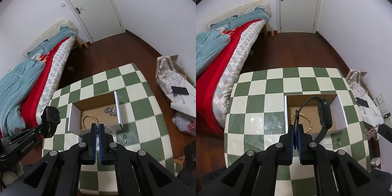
Estimate the camera's range to the checkered table at (x=141, y=108). Give it in m. Return JSON.
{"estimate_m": 0.3}
How much distance separates the camera from the point at (x=67, y=65), in m? Return JSON.
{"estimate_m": 1.8}
Estimate depth: the point at (x=38, y=36). Give it in m. Return JSON.
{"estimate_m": 1.6}
Is the point at (x=63, y=73) nearer than 0.7 metres to the camera or not? Return JSON.
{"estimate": false}
What's the depth to the point at (x=128, y=62), in m? Return JSON.
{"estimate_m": 1.1}
What's the camera depth reading for the point at (x=129, y=47), in m? Return JSON.
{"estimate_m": 1.3}
Camera-to-point at (x=152, y=48) range, in m? Return JSON.
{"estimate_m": 1.0}
From where this photo was taken, how far away is the point at (x=137, y=75), in m? Return JSON.
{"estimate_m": 0.4}
